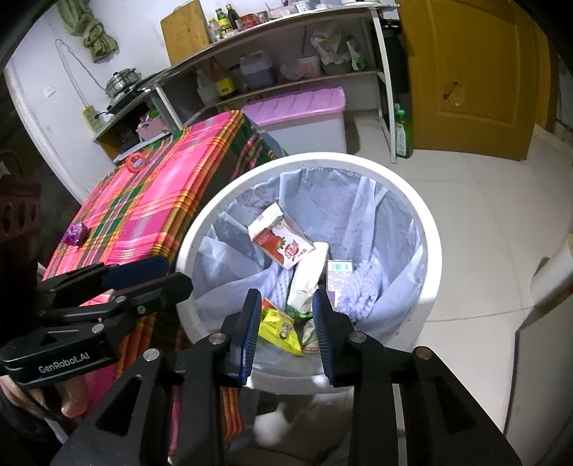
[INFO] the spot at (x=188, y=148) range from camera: 34 centimetres
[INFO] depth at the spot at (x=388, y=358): 6 centimetres
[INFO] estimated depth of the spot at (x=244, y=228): 28 centimetres
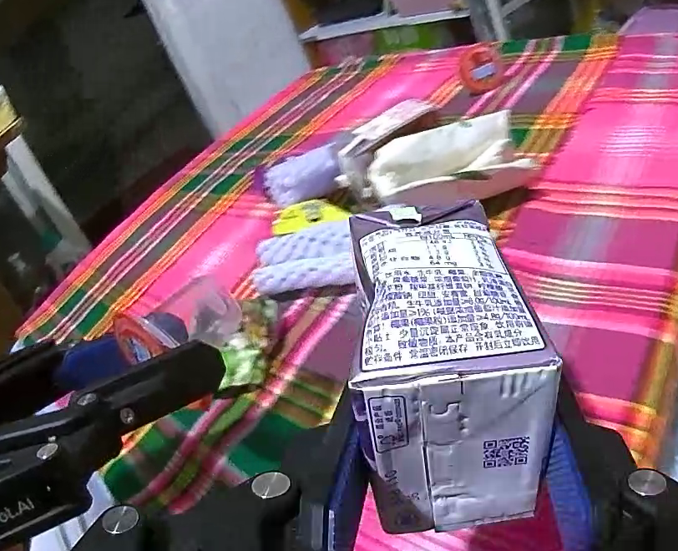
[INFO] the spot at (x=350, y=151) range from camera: 33 centimetres
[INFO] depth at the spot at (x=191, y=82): 151 centimetres
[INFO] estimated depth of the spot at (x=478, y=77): 43 centimetres
